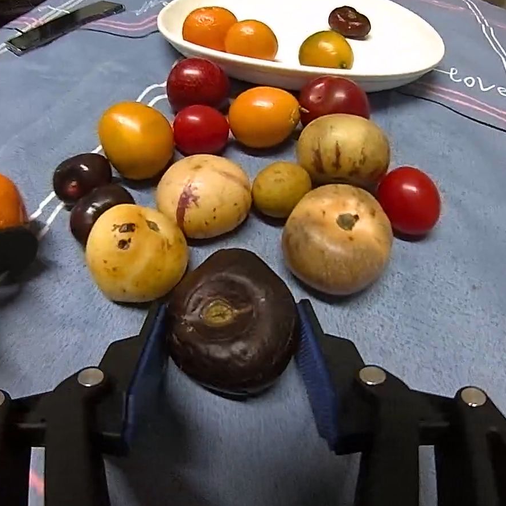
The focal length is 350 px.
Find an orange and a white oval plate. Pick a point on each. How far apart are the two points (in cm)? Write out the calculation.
Orange: at (264, 115), depth ≈ 17.5 cm
White oval plate: at (400, 48), depth ≈ 26.8 cm
Gap across the image ≈ 17.3 cm
Depth gap = 26.8 - 17.5 = 9.3 cm
Straight-line distance = √(gap across the image² + depth gap²) = √(17.3² + 9.3²) = 19.6 cm
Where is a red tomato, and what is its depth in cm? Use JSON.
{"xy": [407, 195], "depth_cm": 13.9}
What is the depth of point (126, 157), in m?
0.160
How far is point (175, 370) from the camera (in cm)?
11.5
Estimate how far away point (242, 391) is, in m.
0.097
